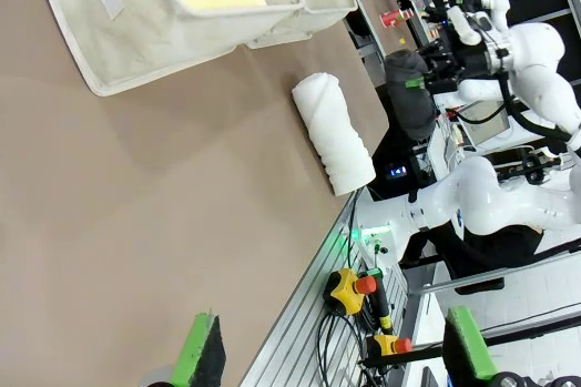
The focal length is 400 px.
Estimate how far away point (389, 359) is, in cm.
82.0
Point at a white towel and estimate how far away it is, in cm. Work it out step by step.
Pixel: (319, 100)
Endpoints: (310, 77), (357, 188)
Size in pixels = sqrt((357 - 310)**2 + (188 - 77)**2) = 121 px
Physical size ~ 20.6 cm
Distance = focal length * physical size / size in pixels = 400 * 20.6 / 121 = 68.1 cm
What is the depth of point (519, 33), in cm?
70.1
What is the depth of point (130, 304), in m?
0.317
